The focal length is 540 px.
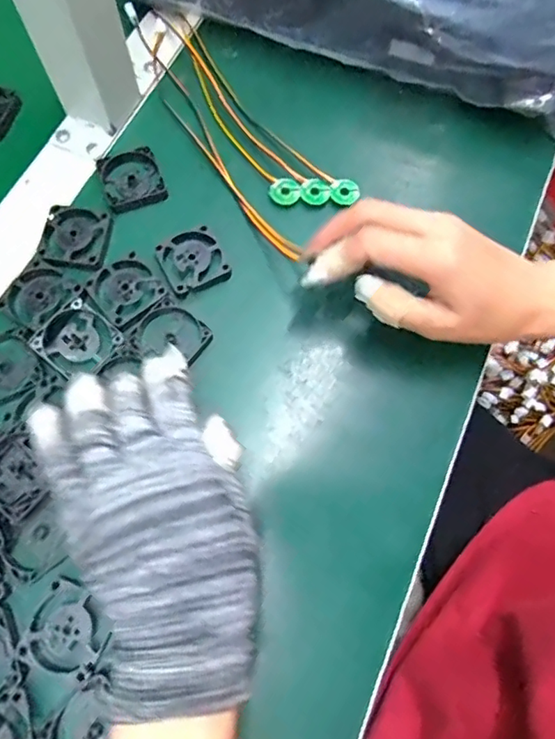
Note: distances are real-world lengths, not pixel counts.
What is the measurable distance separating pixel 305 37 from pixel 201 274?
199 millimetres

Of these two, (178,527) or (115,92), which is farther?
(115,92)

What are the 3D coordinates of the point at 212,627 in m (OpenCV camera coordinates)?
(-0.027, 0.105, 0.234)

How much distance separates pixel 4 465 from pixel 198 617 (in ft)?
0.49

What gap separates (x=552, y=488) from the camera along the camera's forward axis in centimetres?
49.5

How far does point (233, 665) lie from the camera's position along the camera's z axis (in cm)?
23.4

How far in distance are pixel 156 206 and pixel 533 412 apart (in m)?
0.48

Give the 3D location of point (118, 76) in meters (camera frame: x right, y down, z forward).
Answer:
(-0.105, -0.194, 0.348)

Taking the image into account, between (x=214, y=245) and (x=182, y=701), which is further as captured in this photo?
(x=214, y=245)

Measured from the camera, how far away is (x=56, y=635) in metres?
0.29

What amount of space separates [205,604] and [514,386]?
488 mm

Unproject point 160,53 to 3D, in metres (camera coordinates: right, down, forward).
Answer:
(-0.091, -0.247, 0.408)

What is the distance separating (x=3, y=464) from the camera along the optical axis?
31.0 cm

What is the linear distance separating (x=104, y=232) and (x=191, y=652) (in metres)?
0.25

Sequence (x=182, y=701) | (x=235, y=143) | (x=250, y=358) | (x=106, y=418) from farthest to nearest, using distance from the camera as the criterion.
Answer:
1. (x=235, y=143)
2. (x=250, y=358)
3. (x=106, y=418)
4. (x=182, y=701)

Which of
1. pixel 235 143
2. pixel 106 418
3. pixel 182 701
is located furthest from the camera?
pixel 235 143

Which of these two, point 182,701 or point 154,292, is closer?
point 182,701

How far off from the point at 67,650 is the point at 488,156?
0.43 meters

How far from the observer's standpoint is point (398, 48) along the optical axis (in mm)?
369

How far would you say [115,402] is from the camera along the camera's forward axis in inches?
10.81

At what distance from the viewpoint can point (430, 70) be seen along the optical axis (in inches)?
14.71

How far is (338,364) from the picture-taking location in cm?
34.7

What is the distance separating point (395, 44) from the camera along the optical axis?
36.7cm
